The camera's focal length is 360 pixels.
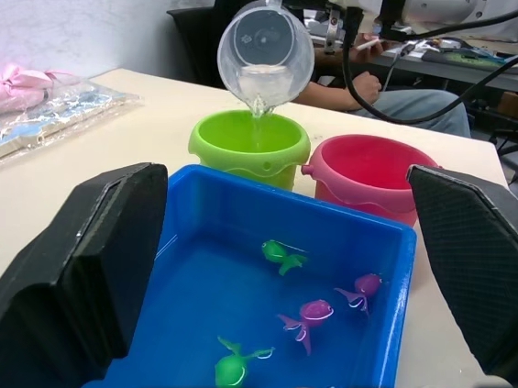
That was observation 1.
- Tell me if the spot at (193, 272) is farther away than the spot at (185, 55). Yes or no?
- No
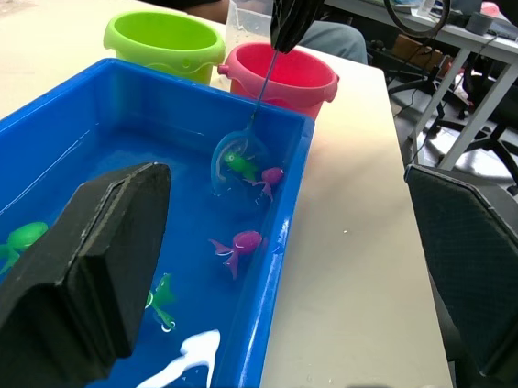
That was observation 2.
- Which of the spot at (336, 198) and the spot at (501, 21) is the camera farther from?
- The spot at (501, 21)
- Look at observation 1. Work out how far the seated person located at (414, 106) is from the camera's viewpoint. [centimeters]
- Roughly 102.7 centimeters
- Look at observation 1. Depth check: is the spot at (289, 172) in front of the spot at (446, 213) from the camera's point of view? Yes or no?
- No
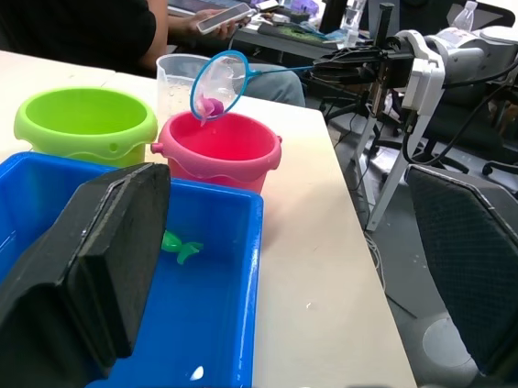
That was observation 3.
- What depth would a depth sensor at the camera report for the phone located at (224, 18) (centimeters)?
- Roughly 104.5 centimeters
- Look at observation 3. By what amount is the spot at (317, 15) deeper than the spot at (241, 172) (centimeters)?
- Roughly 100.7 centimeters
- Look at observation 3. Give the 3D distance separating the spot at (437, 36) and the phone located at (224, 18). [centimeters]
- Roughly 80.0 centimeters
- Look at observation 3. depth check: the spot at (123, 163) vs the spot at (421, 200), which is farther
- The spot at (123, 163)
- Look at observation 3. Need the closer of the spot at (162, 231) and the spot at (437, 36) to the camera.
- The spot at (162, 231)
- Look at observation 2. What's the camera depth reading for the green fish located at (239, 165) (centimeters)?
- Roughly 31.0 centimeters
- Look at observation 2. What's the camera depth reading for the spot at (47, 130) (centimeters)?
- Roughly 25.7 centimeters
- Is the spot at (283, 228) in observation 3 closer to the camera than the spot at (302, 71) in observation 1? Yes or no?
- No
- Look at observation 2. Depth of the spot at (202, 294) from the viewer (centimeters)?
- Roughly 22.0 centimeters
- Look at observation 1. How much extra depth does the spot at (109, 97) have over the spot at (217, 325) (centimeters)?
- Roughly 36.5 centimeters
